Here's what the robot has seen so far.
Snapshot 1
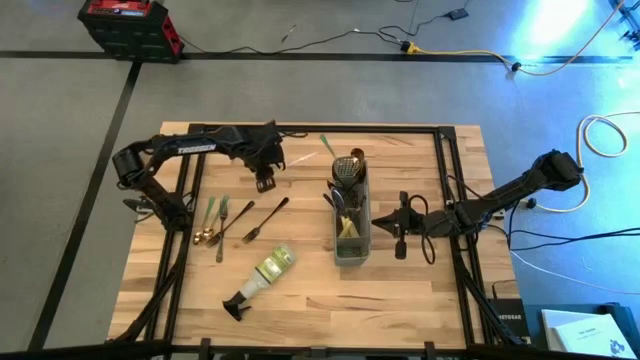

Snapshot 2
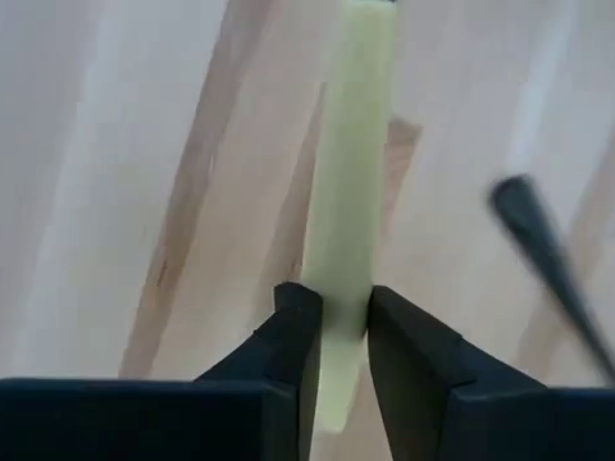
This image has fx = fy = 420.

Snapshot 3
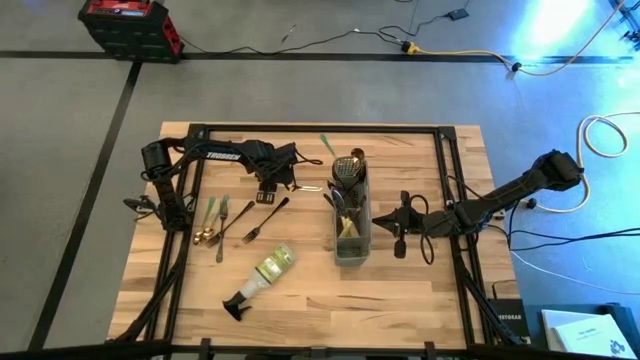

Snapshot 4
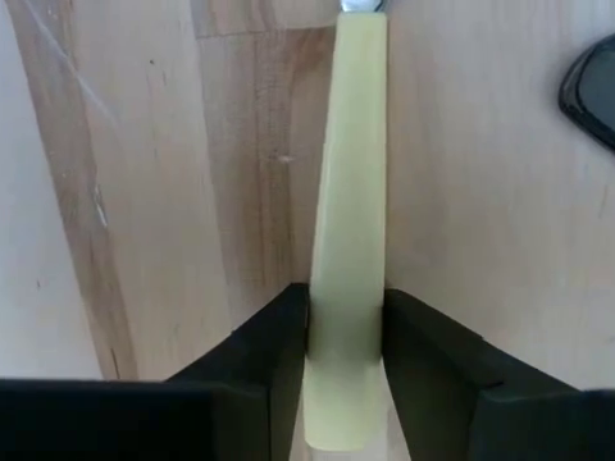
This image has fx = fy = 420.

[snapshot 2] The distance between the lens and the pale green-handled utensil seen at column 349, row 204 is 0.09 metres.
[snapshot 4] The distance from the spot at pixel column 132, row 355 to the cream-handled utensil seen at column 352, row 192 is 0.08 metres.
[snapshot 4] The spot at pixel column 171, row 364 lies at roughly 0.12 metres from the camera.
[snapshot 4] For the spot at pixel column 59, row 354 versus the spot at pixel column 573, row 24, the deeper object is the spot at pixel column 59, row 354.
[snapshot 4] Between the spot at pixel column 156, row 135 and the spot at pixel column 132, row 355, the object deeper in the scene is the spot at pixel column 132, row 355.
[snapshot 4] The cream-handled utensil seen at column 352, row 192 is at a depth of 0.10 metres.
